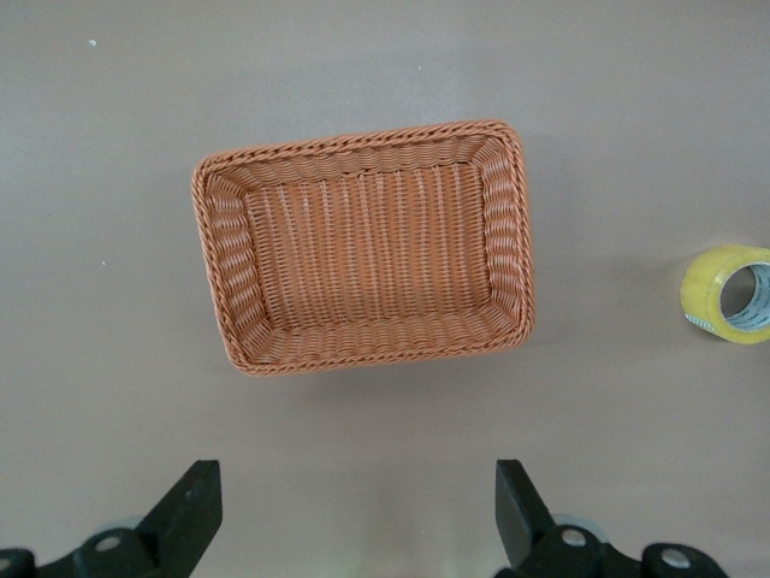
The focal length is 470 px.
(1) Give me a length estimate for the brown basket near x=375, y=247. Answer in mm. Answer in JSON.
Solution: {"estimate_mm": 341}
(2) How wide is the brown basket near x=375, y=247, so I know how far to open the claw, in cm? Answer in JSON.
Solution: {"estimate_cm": 24.1}
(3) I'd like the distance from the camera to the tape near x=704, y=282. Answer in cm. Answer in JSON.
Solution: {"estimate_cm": 53.1}
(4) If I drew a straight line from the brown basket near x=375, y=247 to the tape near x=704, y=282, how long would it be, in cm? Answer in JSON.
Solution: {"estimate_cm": 38.0}
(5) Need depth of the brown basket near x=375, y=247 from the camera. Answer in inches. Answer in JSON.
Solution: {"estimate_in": 21.5}
